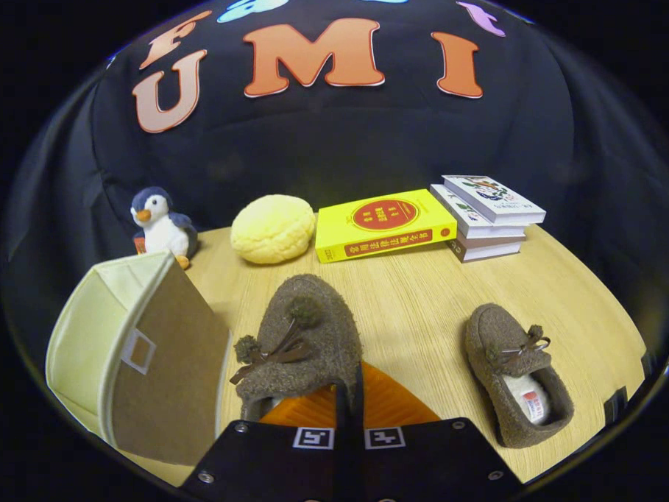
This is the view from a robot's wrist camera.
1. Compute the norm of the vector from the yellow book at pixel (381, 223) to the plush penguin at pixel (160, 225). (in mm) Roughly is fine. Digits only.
465
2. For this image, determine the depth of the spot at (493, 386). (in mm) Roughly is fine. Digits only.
160
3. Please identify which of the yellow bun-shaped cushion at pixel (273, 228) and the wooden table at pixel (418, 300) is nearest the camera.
wooden table
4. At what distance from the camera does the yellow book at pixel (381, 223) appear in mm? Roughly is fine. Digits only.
446
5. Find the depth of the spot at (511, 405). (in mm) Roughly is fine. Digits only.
128
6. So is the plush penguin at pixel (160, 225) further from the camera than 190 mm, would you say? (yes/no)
yes
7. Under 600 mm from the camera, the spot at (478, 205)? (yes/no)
yes
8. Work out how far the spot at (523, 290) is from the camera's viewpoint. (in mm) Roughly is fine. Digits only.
316
